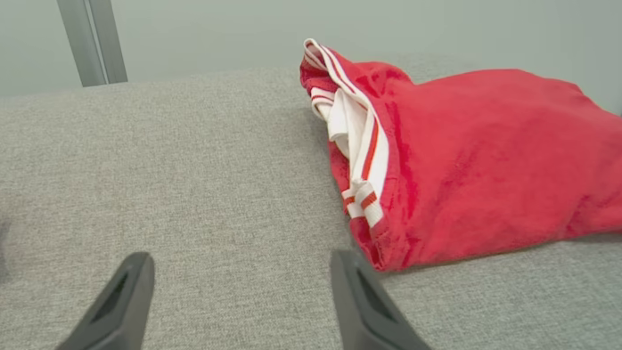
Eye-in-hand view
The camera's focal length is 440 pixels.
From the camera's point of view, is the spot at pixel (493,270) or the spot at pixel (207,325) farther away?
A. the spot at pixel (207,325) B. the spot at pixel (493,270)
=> B.
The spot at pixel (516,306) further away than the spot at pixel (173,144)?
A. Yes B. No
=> B.
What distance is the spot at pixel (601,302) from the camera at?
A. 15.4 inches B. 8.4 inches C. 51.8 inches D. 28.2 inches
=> B.
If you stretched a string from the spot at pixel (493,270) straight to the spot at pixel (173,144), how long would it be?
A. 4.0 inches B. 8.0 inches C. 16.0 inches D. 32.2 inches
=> B.
